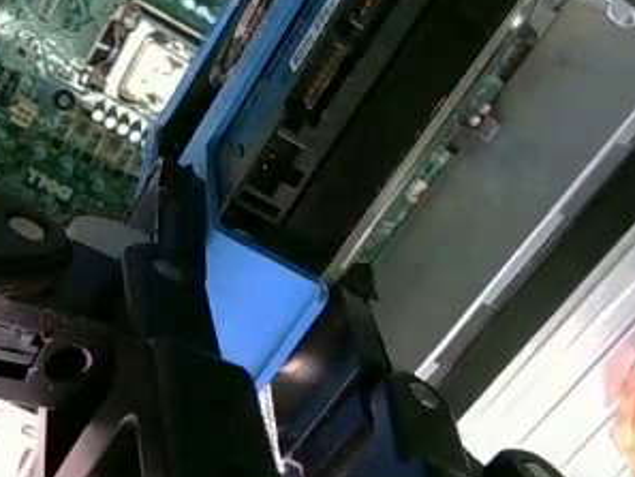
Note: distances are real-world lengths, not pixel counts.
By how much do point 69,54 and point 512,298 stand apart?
9.79 inches

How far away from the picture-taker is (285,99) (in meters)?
0.144

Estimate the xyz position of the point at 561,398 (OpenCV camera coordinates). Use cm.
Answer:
(16.0, 10.7, 57.9)

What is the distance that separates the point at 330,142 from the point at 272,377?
0.041 metres

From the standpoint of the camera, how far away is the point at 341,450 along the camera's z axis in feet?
0.407

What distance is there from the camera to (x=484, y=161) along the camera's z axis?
44.5 centimetres

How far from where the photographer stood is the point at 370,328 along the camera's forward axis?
0.139 metres

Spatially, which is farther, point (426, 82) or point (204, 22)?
point (204, 22)

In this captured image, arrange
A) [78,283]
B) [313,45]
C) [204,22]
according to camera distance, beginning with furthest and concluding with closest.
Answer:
[204,22]
[313,45]
[78,283]

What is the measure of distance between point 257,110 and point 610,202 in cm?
20.8

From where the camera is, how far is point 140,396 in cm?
8.9

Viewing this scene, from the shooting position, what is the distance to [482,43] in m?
0.142

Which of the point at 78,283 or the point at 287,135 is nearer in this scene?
the point at 78,283

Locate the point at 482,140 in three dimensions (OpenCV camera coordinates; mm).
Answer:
(84, -50, 460)

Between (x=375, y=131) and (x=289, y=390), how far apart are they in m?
0.045

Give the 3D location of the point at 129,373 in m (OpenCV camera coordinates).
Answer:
(-0.022, 0.015, 0.094)

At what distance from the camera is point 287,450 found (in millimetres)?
134

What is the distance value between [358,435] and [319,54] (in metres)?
0.061

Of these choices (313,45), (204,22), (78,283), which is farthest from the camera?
(204,22)

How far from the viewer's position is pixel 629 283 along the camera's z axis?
1.800 feet

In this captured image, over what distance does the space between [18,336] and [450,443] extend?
0.193ft

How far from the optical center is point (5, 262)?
0.313 feet
